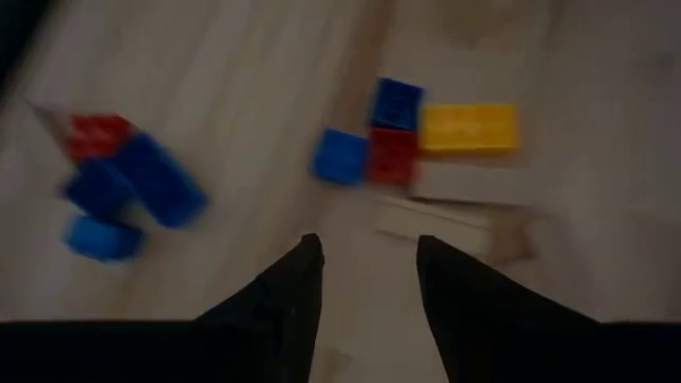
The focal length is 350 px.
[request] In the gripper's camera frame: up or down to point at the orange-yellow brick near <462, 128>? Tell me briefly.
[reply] Up, in its own frame.
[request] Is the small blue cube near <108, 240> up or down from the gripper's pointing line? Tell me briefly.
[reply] The gripper should go down.
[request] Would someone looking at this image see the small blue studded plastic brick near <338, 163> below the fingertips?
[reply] No.
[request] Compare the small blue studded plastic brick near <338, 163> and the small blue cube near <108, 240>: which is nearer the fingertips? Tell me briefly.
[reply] Nearer: the small blue studded plastic brick
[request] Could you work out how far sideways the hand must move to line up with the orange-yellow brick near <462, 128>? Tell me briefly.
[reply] 2.8 inches to the right or so.
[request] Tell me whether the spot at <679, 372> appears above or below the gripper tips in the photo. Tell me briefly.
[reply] The spot at <679, 372> appears below the gripper tips in the photo.
